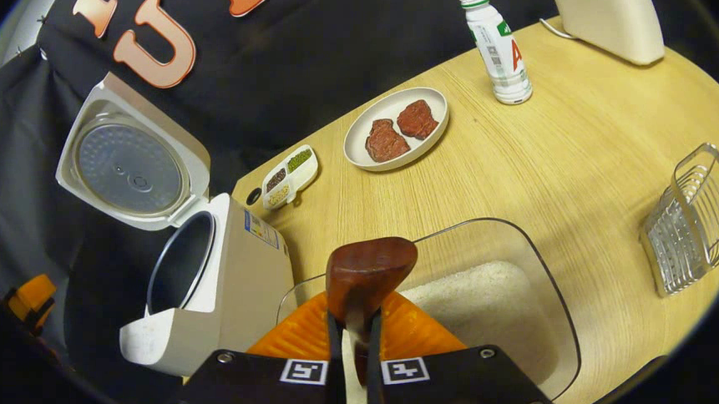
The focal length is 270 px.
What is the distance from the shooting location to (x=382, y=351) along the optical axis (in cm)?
8.6

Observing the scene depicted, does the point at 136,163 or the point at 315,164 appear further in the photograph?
the point at 315,164

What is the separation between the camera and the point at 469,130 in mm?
372

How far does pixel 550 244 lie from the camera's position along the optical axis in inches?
8.46

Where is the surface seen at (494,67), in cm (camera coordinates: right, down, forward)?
(19.3, -20.6, 29.5)

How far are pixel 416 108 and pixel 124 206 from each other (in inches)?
22.59

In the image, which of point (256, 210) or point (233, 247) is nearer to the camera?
point (233, 247)

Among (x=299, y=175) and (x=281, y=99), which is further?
(x=281, y=99)

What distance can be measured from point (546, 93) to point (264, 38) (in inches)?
25.20

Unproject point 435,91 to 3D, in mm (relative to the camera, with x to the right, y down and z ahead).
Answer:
(141, -224, 435)

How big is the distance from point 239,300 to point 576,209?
0.355 meters

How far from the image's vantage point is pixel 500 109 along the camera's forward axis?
35.4 cm

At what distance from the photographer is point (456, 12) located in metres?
0.458

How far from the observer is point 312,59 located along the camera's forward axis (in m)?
0.583

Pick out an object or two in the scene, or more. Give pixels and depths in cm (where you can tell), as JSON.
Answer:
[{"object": "rice cooker", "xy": [208, 290], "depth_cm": 21.6}, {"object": "wooden spoon", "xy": [362, 273], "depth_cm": 8.8}, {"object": "toaster", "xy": [600, 12]}, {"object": "white bottle", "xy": [498, 49], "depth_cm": 26.4}, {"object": "clear glass dish", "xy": [483, 298]}, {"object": "plate", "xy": [396, 128], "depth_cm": 47.5}]

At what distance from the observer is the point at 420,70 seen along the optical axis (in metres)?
0.607

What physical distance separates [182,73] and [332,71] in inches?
18.67

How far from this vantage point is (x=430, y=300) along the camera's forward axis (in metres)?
0.243
